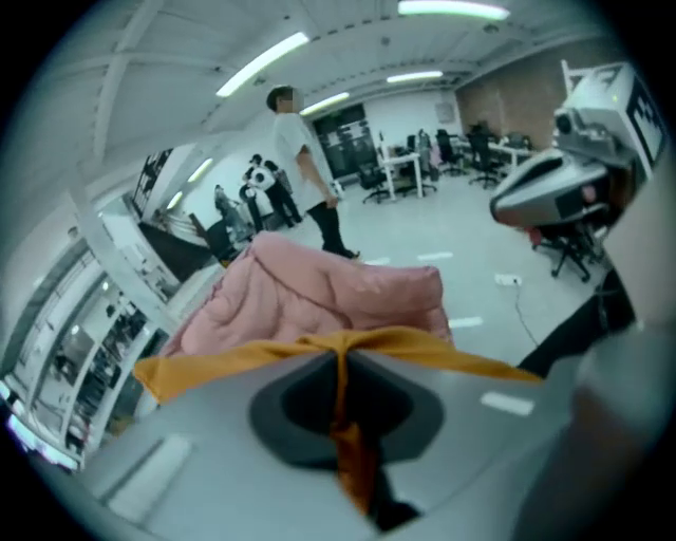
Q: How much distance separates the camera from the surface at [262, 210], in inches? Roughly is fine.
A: Looks like 158 in.
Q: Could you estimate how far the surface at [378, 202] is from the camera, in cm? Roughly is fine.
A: I'd say 291 cm.
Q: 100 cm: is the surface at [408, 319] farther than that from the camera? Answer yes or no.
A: no
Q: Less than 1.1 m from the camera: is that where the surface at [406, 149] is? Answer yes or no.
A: no
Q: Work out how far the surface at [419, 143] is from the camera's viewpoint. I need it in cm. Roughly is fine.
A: I'd estimate 204 cm.
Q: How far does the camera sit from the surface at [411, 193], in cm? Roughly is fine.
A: Close to 284 cm.
